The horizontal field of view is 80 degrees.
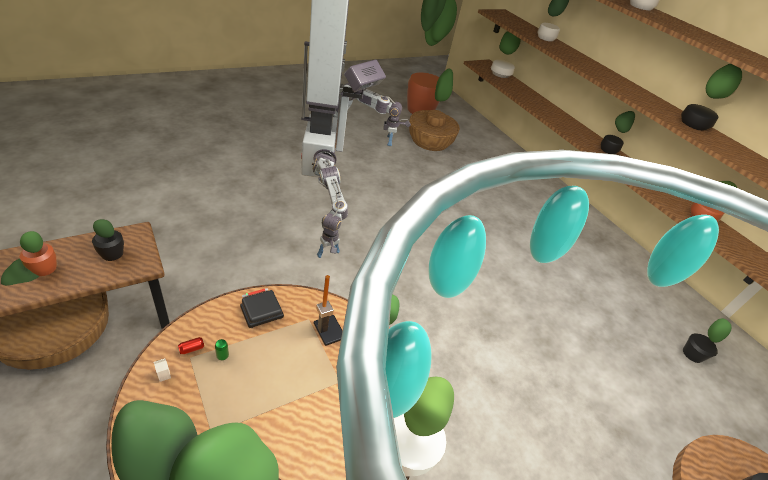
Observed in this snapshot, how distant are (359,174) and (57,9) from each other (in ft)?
11.90

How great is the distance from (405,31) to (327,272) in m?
4.83

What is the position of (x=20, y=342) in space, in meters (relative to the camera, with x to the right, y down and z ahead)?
(-2.134, 0.602, 2.705)

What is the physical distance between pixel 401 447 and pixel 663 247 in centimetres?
148.9

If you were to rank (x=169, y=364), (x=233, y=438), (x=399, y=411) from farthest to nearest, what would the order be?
(x=169, y=364) > (x=233, y=438) > (x=399, y=411)

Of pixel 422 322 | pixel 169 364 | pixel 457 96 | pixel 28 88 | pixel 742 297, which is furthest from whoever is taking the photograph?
pixel 457 96

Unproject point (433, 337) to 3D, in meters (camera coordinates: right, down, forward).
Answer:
(0.373, 0.735, 3.475)

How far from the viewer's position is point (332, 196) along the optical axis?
1.95m

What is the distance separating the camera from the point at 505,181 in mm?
553

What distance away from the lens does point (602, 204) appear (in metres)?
5.01

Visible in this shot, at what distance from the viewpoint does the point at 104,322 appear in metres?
2.97

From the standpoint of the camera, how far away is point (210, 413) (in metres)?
2.00

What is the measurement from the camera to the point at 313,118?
2.31 m

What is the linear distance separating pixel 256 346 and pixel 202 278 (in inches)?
58.60

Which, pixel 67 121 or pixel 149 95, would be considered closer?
pixel 67 121

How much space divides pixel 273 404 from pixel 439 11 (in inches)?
182.25

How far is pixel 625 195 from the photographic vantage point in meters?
4.75

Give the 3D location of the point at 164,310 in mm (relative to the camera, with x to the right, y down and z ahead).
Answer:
(-1448, 465, 3039)

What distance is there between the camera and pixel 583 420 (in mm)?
3168

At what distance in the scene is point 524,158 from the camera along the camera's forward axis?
562 mm

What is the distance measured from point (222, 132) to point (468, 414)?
3.82 metres

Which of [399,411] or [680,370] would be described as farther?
[680,370]

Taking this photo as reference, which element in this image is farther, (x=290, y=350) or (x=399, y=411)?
(x=290, y=350)
